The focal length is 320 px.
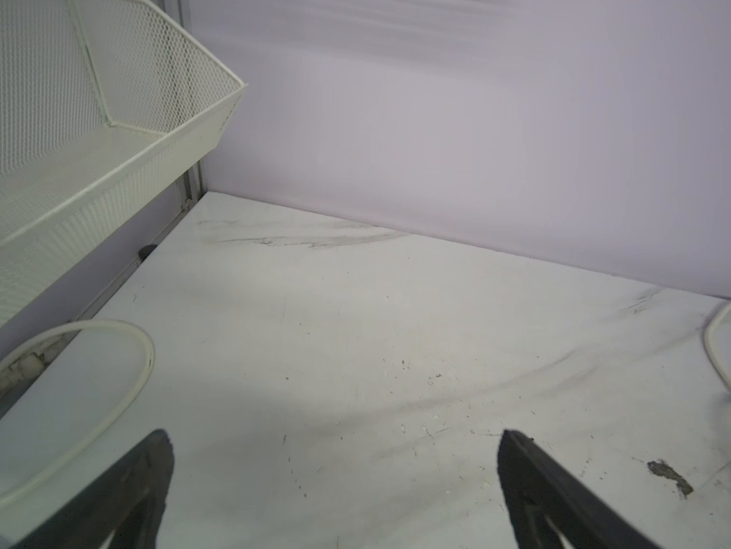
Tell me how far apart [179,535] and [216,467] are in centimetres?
3.9

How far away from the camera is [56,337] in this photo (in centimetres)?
27.0

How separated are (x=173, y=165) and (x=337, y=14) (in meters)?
0.286

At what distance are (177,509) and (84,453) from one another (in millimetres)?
78

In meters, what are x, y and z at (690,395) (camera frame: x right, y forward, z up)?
(0.336, 0.371, -0.117)

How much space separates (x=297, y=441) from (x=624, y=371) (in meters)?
0.354

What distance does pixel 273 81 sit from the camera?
0.417m

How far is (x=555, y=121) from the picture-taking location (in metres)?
0.426

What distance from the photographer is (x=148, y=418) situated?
24.0 centimetres

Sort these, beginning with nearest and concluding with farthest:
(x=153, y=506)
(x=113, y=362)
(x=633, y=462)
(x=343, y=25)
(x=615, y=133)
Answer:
1. (x=153, y=506)
2. (x=113, y=362)
3. (x=633, y=462)
4. (x=343, y=25)
5. (x=615, y=133)

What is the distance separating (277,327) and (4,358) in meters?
0.225

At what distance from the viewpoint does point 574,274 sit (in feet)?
1.628

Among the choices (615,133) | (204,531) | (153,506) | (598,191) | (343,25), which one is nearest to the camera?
(153,506)

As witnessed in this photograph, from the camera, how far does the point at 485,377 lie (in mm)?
334

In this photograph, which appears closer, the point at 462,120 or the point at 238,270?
the point at 238,270

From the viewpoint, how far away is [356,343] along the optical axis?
330 millimetres

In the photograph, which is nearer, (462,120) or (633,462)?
(633,462)

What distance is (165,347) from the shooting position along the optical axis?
11.16 inches

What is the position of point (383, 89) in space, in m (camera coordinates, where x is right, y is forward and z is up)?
(0.022, 0.414, 0.221)

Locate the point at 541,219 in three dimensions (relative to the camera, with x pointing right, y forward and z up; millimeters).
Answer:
(259, 504, 77)

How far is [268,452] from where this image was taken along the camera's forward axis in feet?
0.796

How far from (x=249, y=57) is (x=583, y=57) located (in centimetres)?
39.9

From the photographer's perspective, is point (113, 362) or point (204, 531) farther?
point (113, 362)
